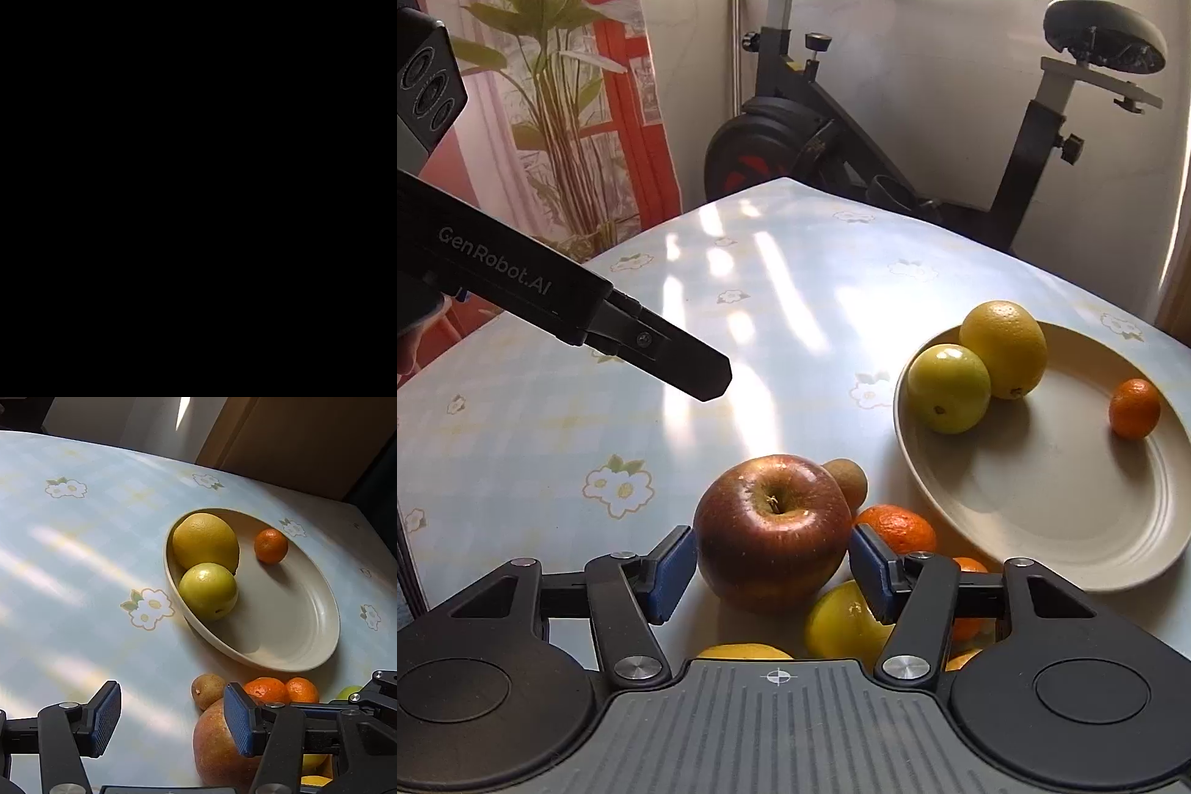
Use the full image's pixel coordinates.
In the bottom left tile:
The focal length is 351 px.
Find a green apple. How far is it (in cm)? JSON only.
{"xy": [208, 591], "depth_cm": 26.6}
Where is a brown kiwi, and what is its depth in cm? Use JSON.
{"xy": [208, 690], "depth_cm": 23.8}
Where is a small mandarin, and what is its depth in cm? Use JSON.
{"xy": [271, 545], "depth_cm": 36.3}
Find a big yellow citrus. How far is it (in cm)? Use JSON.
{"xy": [205, 541], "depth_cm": 29.3}
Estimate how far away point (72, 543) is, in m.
0.300
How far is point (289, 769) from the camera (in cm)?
6.7
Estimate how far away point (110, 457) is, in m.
0.413
